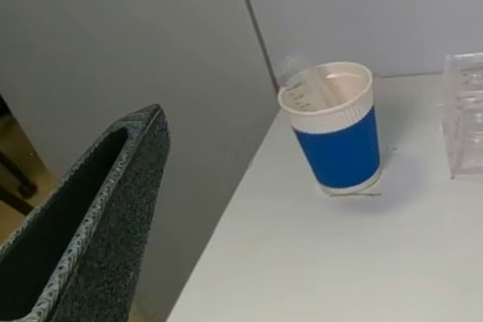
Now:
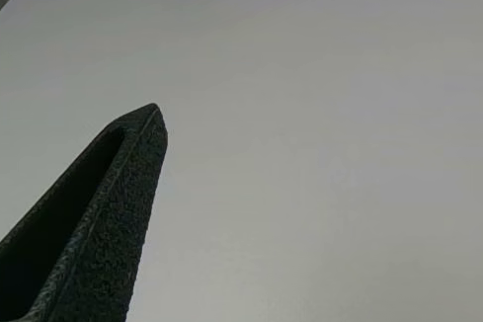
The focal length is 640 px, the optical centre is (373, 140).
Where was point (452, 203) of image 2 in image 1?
out of view
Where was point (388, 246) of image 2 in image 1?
out of view
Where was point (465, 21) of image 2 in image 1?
out of view
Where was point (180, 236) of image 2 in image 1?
out of view
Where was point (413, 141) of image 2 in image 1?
out of view
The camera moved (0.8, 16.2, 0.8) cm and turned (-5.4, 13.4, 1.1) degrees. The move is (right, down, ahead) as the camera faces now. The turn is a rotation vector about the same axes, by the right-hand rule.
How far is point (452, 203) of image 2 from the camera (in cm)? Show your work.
Same point in image 1: out of view, so can't triangulate
Depth ≈ 28.2 cm
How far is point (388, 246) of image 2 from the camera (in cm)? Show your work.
Same point in image 1: out of view, so can't triangulate
Depth ≈ 26.6 cm
